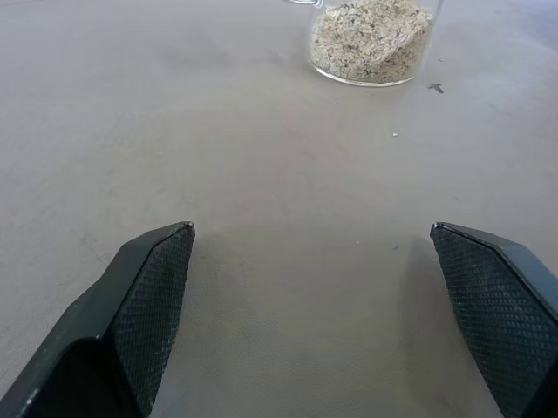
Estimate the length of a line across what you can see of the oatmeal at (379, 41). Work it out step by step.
Real span: about 5.9 cm
Edges: (312, 41), (425, 41)
Apparent span = 425 - 312 = 113 px
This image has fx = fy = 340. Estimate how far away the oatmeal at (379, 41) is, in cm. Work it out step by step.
Distance from the camera = focal length * real span / apparent span = 340 * 5.9 / 113 = 17.8 cm
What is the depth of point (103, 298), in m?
0.061
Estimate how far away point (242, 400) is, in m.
0.079
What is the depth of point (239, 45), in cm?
20.4
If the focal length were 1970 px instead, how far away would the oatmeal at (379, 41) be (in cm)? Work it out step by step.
Distance from the camera = focal length * real span / apparent span = 1970 * 5.9 / 113 = 102.9 cm
